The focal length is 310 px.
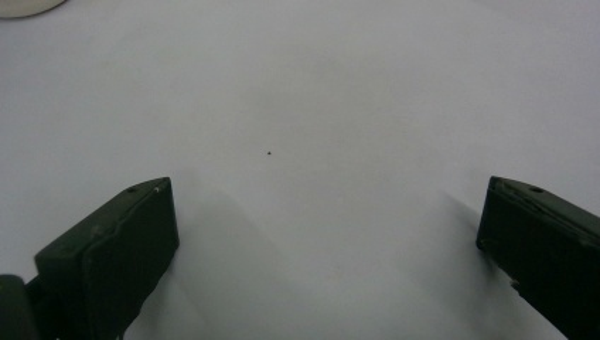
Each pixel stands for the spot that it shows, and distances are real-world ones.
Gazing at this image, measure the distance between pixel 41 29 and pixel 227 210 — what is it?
12.5 centimetres

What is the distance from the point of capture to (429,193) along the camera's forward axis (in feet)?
0.339

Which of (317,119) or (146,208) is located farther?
(317,119)

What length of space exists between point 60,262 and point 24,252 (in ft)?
0.207

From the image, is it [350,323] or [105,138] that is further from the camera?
[105,138]

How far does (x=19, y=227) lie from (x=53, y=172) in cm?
2.0

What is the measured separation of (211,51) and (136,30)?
0.038 meters

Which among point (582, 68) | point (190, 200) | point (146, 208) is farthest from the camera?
point (582, 68)

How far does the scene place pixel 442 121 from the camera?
0.378ft

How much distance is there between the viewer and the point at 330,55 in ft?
0.422

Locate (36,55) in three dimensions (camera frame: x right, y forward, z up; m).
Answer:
(-0.112, 0.130, 0.049)

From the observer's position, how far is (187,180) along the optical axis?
106mm

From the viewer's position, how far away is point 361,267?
0.308 feet

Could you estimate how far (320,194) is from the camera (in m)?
0.103

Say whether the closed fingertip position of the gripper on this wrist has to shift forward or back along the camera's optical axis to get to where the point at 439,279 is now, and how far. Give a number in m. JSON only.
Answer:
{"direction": "back", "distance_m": 0.020}

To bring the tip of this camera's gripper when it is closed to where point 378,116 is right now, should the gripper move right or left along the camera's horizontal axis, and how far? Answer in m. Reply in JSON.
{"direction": "right", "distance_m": 0.021}

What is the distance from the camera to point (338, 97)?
4.73 inches

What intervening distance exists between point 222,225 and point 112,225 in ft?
0.132

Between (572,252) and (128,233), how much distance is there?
91 millimetres

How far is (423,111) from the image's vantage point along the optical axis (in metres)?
0.117

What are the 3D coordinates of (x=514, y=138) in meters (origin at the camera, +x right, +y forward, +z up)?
(0.079, 0.112, 0.012)

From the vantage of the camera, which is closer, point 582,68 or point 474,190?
point 474,190

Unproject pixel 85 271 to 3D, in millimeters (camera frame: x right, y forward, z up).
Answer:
(-38, 54, -18)

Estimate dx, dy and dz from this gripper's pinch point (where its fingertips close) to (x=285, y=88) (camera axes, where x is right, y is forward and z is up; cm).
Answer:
(-1.4, 0.9, 4.1)

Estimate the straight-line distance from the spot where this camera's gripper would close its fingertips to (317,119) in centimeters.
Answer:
2.8

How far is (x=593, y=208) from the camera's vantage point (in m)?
0.101

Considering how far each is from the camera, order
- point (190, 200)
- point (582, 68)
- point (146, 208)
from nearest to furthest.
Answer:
point (146, 208) → point (190, 200) → point (582, 68)
